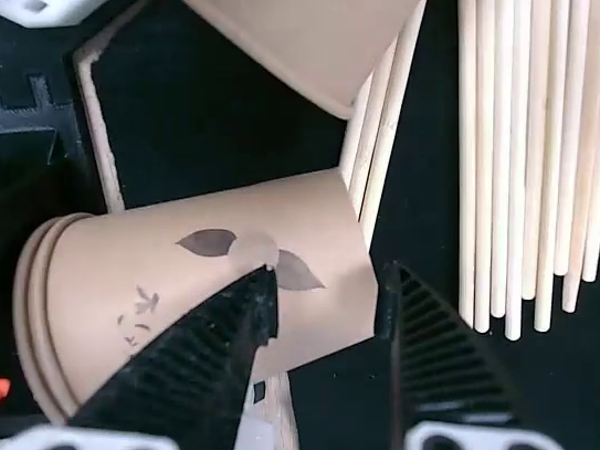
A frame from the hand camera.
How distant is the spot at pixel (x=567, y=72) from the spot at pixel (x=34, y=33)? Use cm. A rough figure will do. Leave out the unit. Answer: 17
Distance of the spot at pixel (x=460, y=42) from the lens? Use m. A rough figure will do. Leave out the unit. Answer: 0.16
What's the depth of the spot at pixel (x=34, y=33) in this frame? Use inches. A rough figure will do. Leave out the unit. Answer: 6
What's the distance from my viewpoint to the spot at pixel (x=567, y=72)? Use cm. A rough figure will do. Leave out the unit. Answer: 16
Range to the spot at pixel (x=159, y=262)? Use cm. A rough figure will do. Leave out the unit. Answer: 14
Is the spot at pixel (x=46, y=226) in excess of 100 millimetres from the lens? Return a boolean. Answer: true
